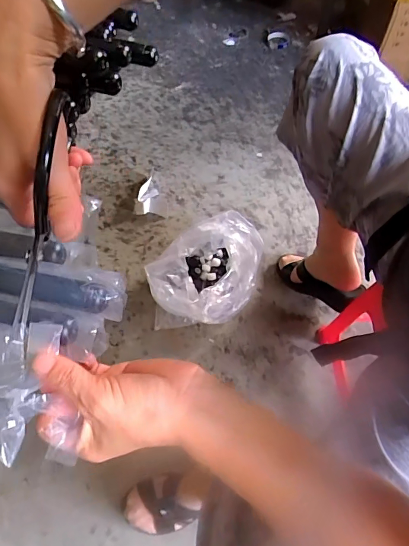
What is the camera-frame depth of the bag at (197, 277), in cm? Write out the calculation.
Opposite edges: (144, 268), (259, 268)
Actual size across the view ≈ 25.1 cm
Size in the image = 259 − 144 = 115 px
Focal length ≈ 400 px
Distance from the camera = focal length × actual size / size in the image = 400 × 25.1 / 115 = 87.3 cm
